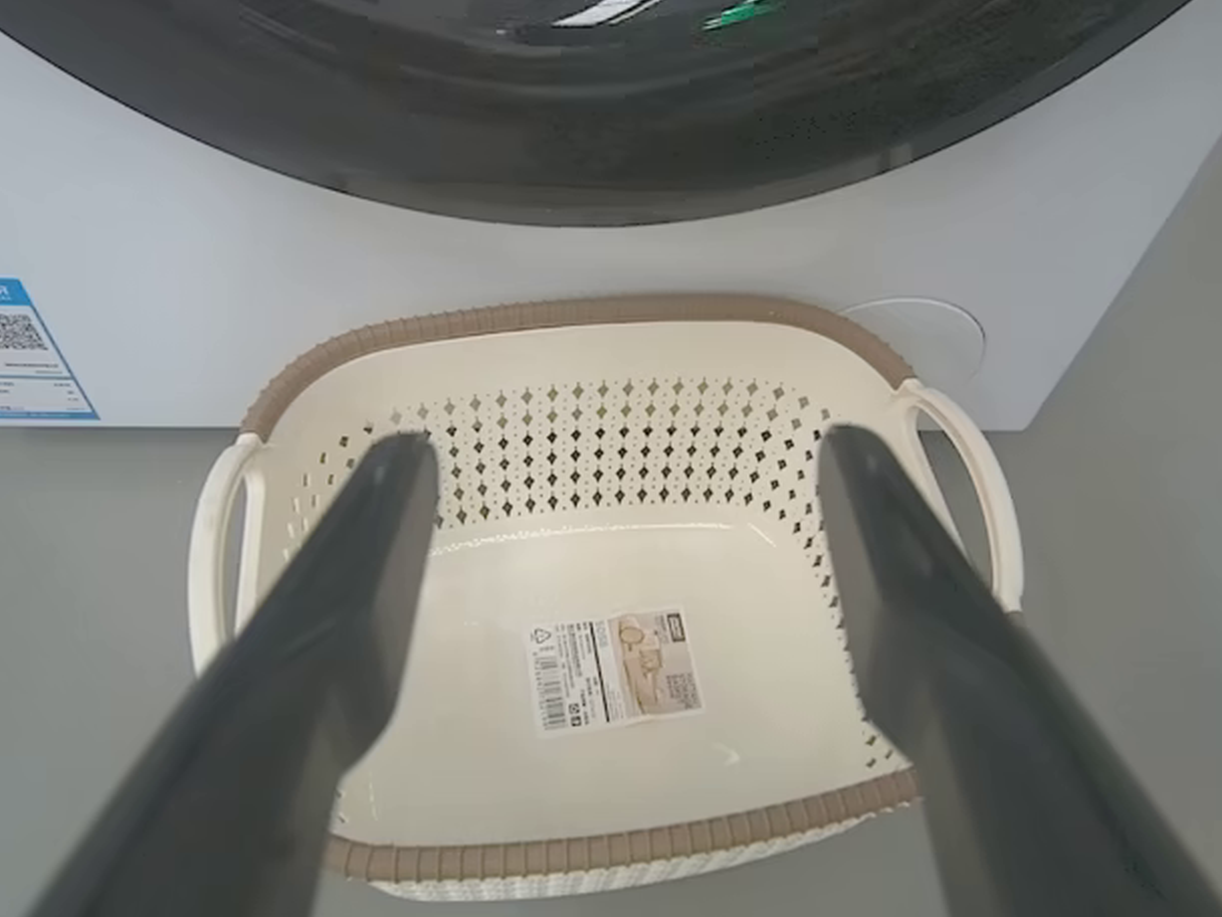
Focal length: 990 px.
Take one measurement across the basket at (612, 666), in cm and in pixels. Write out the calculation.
Physical span ≈ 23.3 cm
Edges: (579, 302), (632, 885)
Apparent span = √((632 - 579)² + (885 - 302)²) = 585 px
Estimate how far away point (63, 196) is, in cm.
38.9
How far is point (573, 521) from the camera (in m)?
0.52
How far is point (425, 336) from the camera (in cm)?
43.0
